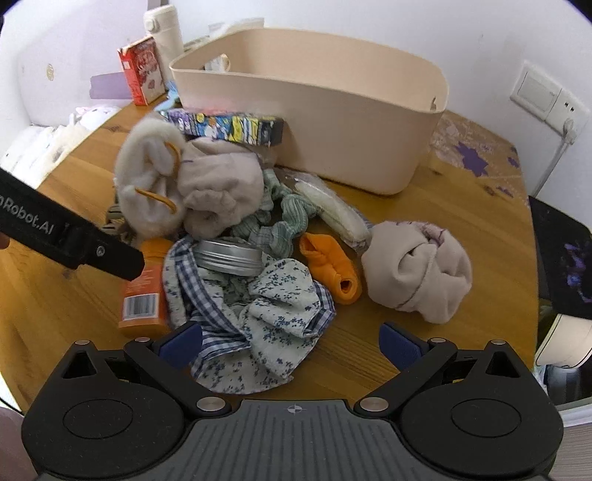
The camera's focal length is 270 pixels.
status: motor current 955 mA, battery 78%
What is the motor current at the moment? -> 955 mA
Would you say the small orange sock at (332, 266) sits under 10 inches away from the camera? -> Yep.
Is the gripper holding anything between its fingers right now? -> No, nothing is between them.
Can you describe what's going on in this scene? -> A black gripper reaches over a wooden table with a pile of bundled fabric items, patterned cloth, an orange bottle and a metal lid on it. Behind the pile is a beige plastic bin, with a colourful printed box in front of it. A white wall with a light switch and a power socket is in the background.
